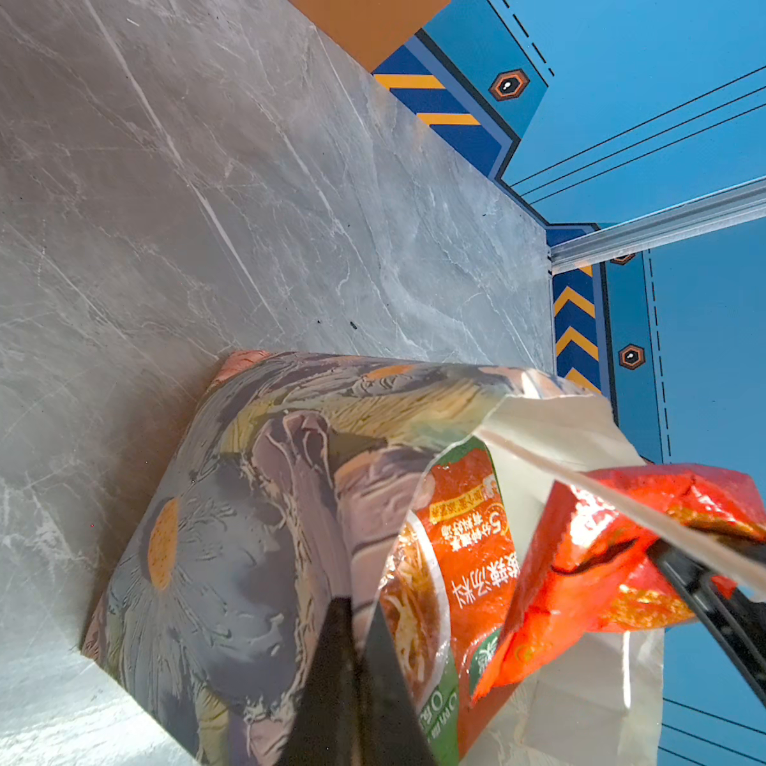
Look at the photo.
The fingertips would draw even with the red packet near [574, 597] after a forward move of 3.6 centimetres.
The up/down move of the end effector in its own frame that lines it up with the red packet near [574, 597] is 4.0 centimetres down.
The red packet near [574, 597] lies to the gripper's right.
